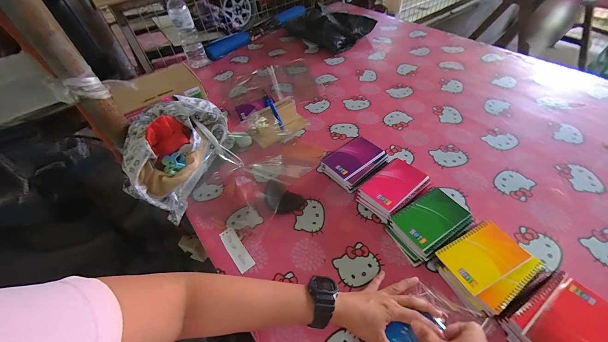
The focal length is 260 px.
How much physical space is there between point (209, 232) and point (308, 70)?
0.70 metres

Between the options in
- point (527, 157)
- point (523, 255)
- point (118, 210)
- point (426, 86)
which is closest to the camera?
point (523, 255)

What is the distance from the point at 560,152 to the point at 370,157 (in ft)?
1.52

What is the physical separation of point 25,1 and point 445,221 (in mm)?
830

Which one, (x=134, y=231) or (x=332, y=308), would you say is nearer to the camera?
(x=332, y=308)

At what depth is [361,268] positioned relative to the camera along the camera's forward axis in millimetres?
490

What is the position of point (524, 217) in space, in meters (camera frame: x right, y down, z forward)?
(0.444, 0.093, 0.526)

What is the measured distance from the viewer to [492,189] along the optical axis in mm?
576

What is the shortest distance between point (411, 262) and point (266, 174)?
37.9 cm

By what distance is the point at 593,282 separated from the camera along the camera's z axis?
442 mm

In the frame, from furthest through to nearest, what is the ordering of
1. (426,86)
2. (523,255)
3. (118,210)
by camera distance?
(118,210), (426,86), (523,255)

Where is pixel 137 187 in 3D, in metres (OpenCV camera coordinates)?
(-0.360, 0.036, 0.564)

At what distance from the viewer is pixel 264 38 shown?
124.1 cm

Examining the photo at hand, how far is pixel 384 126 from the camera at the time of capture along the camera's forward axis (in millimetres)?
743

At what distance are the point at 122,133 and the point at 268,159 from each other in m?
0.36

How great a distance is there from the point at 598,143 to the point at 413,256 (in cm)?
57.9

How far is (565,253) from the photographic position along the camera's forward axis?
0.48 m

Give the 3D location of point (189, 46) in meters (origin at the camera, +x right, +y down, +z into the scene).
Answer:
(-0.485, -0.526, 1.103)

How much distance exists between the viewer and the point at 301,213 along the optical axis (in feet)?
1.91

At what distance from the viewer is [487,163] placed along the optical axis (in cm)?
62.5

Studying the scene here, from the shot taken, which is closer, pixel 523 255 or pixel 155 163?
pixel 523 255

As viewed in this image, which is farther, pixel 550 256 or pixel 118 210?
pixel 118 210

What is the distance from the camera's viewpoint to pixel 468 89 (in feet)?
2.71
